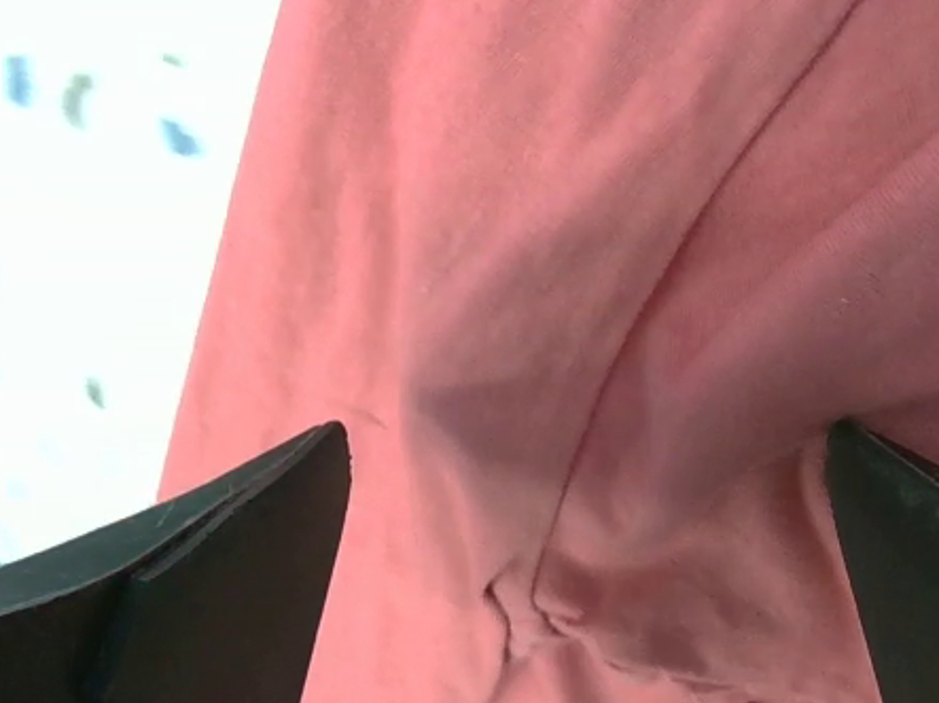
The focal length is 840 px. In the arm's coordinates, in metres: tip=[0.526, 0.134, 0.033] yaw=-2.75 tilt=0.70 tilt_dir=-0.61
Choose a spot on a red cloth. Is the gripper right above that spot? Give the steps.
Red cloth: at (679, 147)
Going straight down, the gripper lands at: (614, 422)
Offset right in the picture ≈ 0.013 m
Offset up in the picture ≈ 0.052 m
Picture right, in the arm's axes = (cos(yaw), sin(yaw)) = (cos(-2.75), sin(-2.75)) = (-0.924, -0.382)
Picture up, in the arm's axes = (-sin(yaw), cos(yaw)) = (0.382, -0.924)
Move = offset right × picture right + offset up × picture up = 0.013 × (-0.924, -0.382) + 0.052 × (0.382, -0.924) = (0.008, -0.053) m
Target = tip + move = (0.526, 0.134) + (0.008, -0.053) = (0.534, 0.081) m
Length of the move = √(0.008² + (-0.053)²) = 0.054 m
Lined up (within 0.02 m)? 0.054 ≥ 0.02, so no
